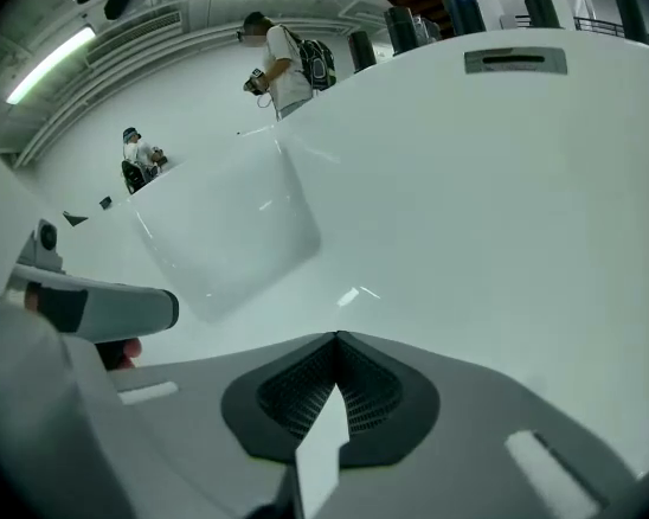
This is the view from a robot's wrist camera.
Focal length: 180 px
Range to the point at (345, 113) (centimetres)? Leave out the unit. -> 30.1
Between the point at (399, 180) and the point at (323, 228), which is further from where the shot was taken? -> point at (323, 228)
Work out how far the point at (212, 184) is from the camera's viewpoint. Answer in centimetres. Leave out the unit. -> 52.9
Is the point at (419, 165) or the point at (271, 301) the nearer one? -> point at (419, 165)
